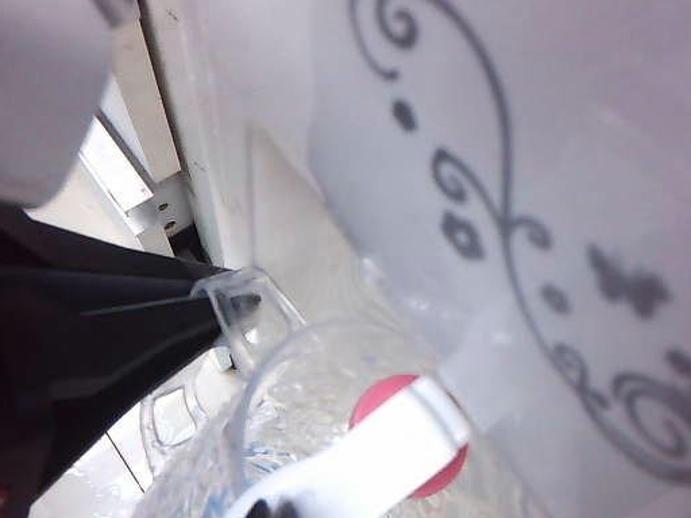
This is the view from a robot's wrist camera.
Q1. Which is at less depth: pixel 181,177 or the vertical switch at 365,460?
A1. the vertical switch at 365,460

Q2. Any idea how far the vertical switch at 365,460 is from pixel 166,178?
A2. 340 mm

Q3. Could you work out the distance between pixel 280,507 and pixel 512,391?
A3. 40 mm

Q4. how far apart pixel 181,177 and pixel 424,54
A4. 373 mm

